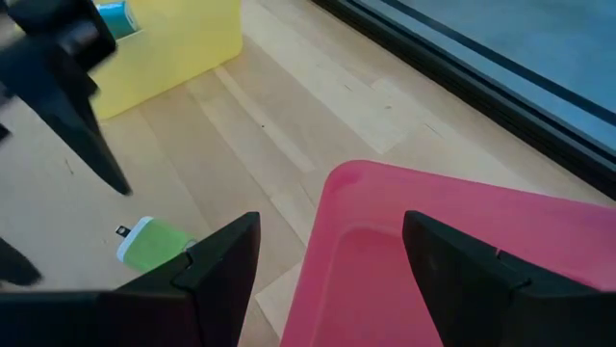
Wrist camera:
What depth does the camera see the surface at (159, 263) at? Reply in plain English.
About 186 mm from the camera.
How far away from the viewer does the surface at (62, 282) sit? Reply in plain English.
Around 215 mm.
Which is nearest the camera out of the surface at (57, 163) and the surface at (115, 275)? Reply in plain English.
Pretty sure it's the surface at (115, 275).
Please determine how far apart the surface at (483, 255) and the surface at (62, 282) are. Reply in plain English.
About 260 mm, straight-line.
Say which is nearer to the lens: the surface at (483, 255) or the surface at (337, 296). Reply in plain English.
The nearer one is the surface at (483, 255).
